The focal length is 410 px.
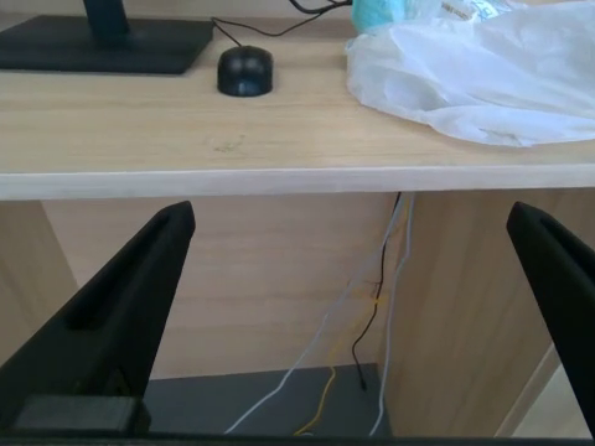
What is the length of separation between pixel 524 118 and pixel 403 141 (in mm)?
91

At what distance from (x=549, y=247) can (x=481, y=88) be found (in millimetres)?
231

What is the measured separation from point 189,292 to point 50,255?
301 millimetres

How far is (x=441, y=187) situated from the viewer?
0.28 m

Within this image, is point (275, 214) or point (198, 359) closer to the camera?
point (275, 214)

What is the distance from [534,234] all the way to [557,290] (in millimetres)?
19

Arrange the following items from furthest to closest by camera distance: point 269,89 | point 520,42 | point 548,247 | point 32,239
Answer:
point 32,239 → point 269,89 → point 520,42 → point 548,247

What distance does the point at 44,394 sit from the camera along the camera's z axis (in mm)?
65

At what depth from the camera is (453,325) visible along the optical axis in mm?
666

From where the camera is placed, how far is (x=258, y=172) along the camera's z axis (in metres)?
0.27

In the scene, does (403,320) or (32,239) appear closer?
(32,239)

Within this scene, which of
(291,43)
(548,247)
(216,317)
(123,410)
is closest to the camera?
(123,410)

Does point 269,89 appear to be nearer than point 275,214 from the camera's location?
Yes

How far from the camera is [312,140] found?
0.30 meters

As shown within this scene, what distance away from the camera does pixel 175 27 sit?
511 millimetres

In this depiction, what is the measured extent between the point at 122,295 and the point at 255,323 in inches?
39.78

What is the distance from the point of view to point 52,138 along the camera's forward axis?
304 mm

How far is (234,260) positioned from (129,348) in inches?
33.33

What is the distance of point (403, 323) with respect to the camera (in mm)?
913

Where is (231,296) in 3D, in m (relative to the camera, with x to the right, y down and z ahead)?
(-0.164, 0.183, 0.996)

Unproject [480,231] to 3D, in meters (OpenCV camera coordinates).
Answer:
(0.265, 0.012, 0.564)

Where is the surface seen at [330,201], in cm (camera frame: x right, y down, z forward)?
(6.8, -4.4, 83.0)

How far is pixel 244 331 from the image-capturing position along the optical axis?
108.3 centimetres
